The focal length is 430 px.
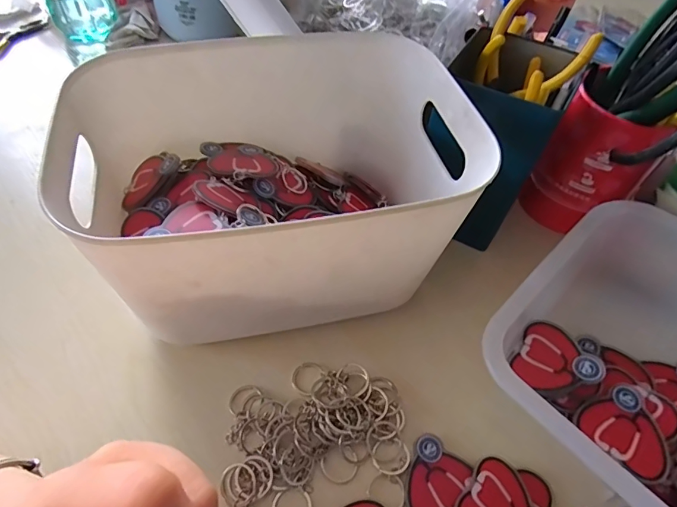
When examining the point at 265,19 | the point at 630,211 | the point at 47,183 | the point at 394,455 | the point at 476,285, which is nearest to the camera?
the point at 47,183

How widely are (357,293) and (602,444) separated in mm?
175

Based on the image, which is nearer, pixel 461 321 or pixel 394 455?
pixel 394 455

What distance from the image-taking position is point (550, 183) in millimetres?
405

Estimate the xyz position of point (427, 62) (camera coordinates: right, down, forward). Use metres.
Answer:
(0.063, -0.136, 0.311)

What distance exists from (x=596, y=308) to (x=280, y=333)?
0.243m

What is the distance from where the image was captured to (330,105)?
1.191 ft

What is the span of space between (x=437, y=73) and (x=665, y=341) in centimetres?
25.6

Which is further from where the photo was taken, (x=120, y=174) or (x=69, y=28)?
(x=69, y=28)

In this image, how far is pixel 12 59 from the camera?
1.889ft

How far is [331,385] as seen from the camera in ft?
1.029

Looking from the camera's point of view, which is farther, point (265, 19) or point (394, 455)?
point (265, 19)

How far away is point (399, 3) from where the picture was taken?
43.7 cm

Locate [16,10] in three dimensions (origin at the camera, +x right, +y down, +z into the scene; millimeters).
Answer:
(-474, -358, 612)

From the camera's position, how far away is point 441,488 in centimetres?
28.1

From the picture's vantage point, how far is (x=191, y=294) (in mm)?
248

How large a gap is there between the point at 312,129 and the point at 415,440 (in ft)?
0.854

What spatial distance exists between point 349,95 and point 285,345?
21.0 cm

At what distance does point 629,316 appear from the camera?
33.7 cm

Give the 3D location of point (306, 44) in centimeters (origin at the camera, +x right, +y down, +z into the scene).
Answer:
(-2.4, -15.5, 32.0)

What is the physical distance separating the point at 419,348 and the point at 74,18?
24.57 inches

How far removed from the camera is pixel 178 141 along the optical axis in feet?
1.130

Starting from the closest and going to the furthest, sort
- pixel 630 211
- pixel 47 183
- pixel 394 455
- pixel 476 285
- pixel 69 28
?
pixel 47 183 → pixel 394 455 → pixel 630 211 → pixel 476 285 → pixel 69 28
